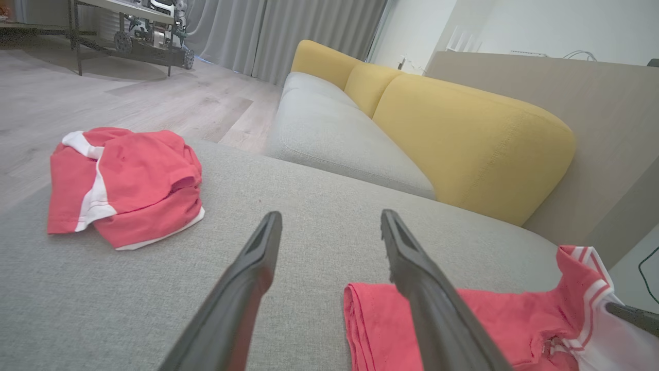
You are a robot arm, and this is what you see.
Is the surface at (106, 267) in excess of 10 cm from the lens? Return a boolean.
True

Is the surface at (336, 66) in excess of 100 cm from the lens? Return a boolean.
True

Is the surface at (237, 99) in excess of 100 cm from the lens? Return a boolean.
True

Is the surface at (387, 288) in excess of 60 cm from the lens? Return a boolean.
False

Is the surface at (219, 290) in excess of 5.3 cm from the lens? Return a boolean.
True

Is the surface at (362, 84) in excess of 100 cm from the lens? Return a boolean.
True

